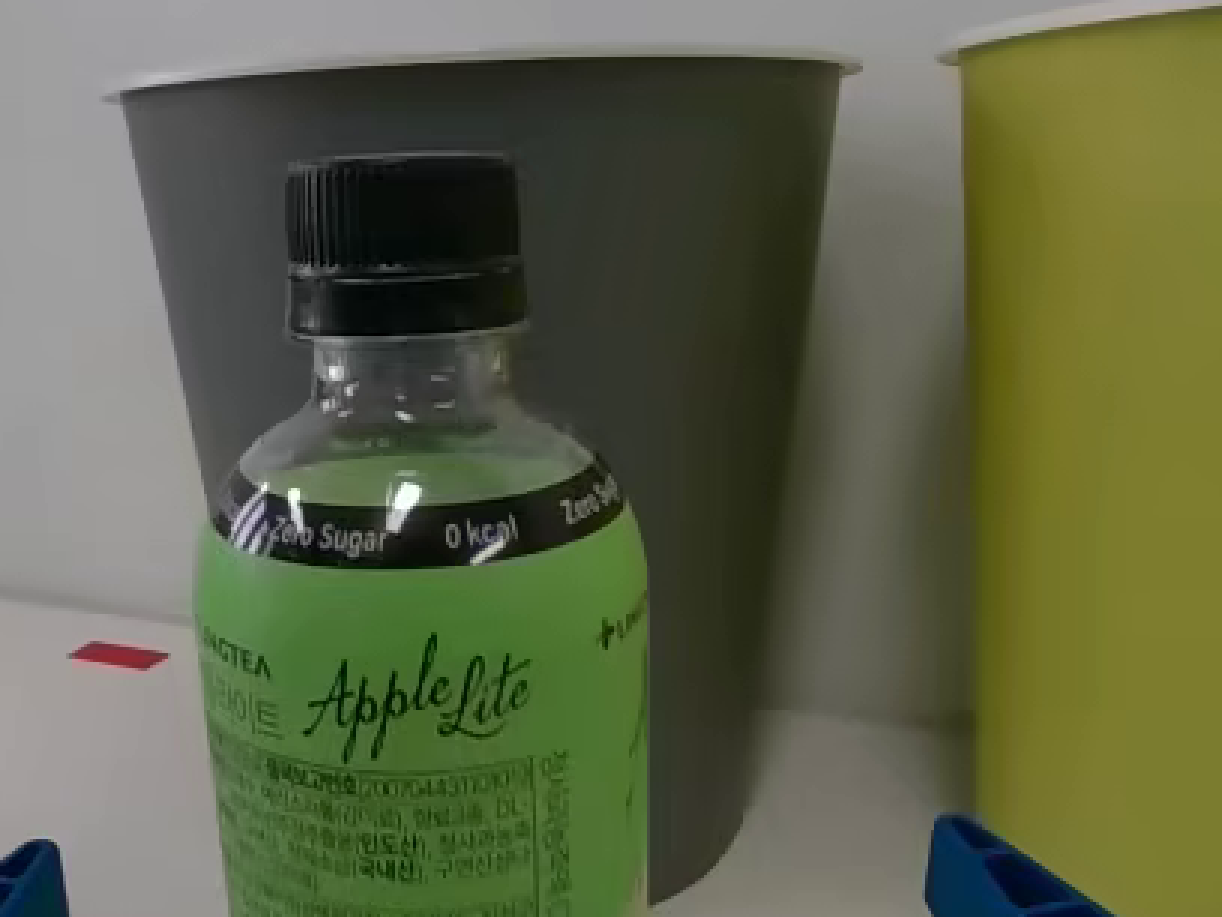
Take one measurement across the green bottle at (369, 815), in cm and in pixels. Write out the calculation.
Real size: about 5.8 cm
Edge pixels: (220, 815), (645, 815)
Size in pixels = 645 - 220 = 425 px
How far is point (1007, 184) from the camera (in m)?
0.26
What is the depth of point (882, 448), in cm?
40.9
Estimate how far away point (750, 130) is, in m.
0.26
